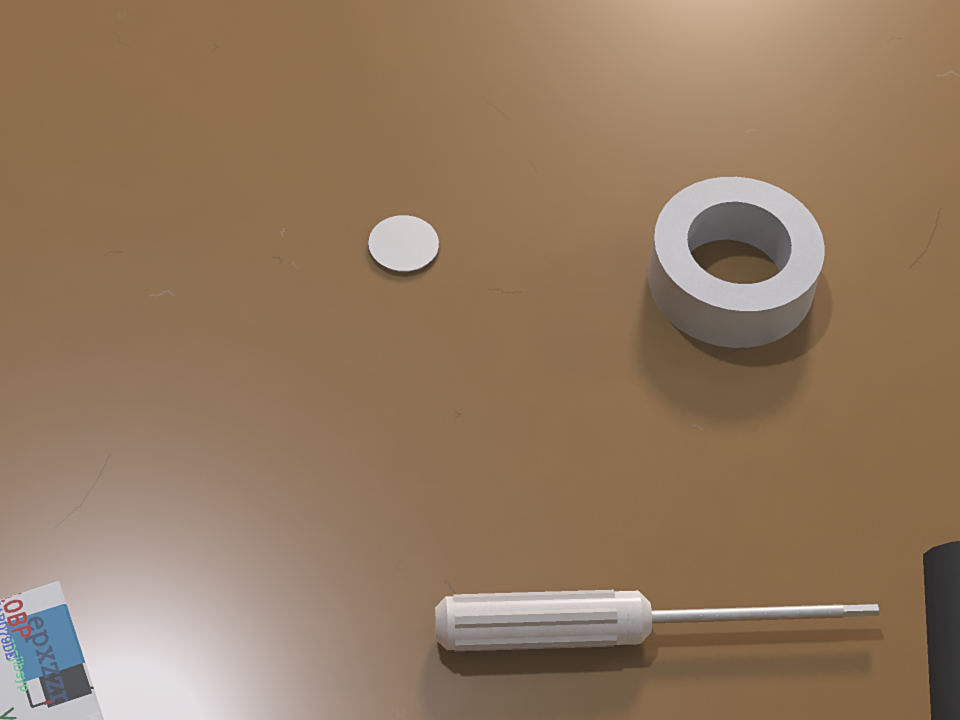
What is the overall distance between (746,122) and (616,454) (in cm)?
13.9

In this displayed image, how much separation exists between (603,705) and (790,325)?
0.459 ft

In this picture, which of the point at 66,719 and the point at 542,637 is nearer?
the point at 66,719

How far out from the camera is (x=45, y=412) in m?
0.612

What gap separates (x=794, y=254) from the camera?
0.632 m

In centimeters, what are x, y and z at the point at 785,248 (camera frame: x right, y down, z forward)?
(9.4, -3.4, 64.2)

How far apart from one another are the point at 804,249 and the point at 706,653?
13.4 centimetres

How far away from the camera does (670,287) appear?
628mm

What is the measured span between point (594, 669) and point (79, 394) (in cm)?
17.4

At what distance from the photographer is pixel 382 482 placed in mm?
602

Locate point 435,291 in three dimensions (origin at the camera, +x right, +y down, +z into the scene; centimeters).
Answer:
(-1.4, -2.1, 64.3)

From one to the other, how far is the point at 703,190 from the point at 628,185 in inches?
1.30

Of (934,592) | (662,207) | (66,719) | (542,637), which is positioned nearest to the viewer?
(934,592)

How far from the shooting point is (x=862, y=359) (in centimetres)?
63.4

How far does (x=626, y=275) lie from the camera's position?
2.129ft

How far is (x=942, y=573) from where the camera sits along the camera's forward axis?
0.431 metres

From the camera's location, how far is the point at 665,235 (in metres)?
0.634

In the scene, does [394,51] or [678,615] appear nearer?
[678,615]

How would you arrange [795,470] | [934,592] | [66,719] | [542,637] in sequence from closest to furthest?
[934,592]
[66,719]
[542,637]
[795,470]

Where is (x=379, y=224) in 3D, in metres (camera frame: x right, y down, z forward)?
(-0.032, -0.043, 0.654)

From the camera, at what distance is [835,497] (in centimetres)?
60.5

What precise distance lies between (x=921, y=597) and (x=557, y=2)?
9.82 inches

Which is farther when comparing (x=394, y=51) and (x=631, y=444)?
(x=394, y=51)
